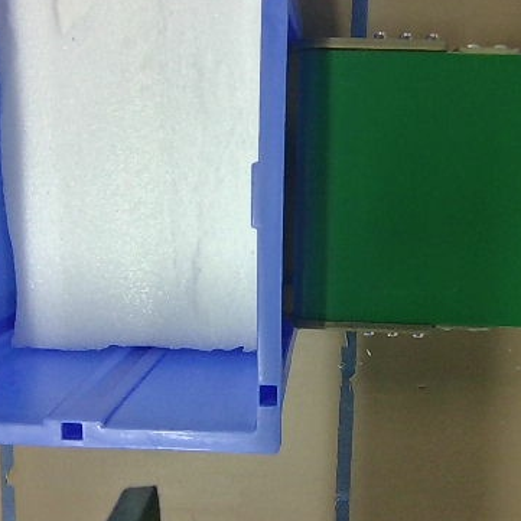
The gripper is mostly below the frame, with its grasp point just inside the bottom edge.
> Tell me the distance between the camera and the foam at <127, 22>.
39.3 centimetres.
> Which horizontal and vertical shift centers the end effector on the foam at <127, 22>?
11.8 centimetres to the left, then 17.2 centimetres up.
